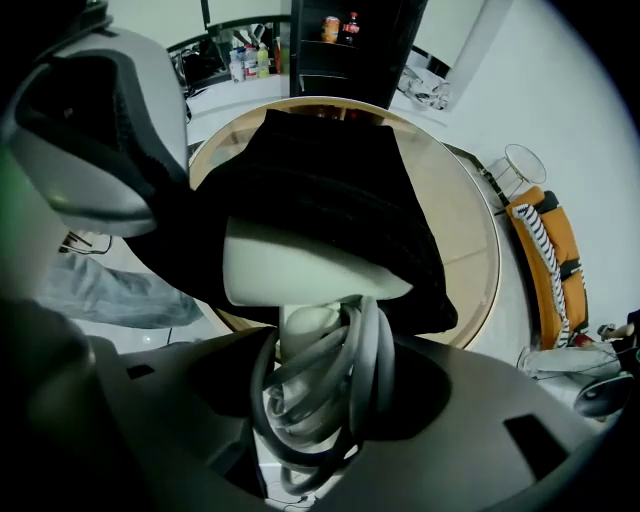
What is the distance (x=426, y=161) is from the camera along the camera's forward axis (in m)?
0.322

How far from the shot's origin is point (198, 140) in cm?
69.6

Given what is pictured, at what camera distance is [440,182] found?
0.305 m

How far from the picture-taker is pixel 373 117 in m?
0.349

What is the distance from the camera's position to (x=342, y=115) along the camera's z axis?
0.366m

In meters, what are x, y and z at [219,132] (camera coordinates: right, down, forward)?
(-0.202, -0.244, 0.229)

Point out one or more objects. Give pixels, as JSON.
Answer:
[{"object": "hair dryer", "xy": [299, 265]}]

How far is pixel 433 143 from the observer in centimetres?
30.1

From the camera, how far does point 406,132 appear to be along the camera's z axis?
1.081 feet

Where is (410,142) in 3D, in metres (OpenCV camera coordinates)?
(0.263, -0.309, 0.334)

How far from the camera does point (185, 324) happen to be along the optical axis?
0.361 metres
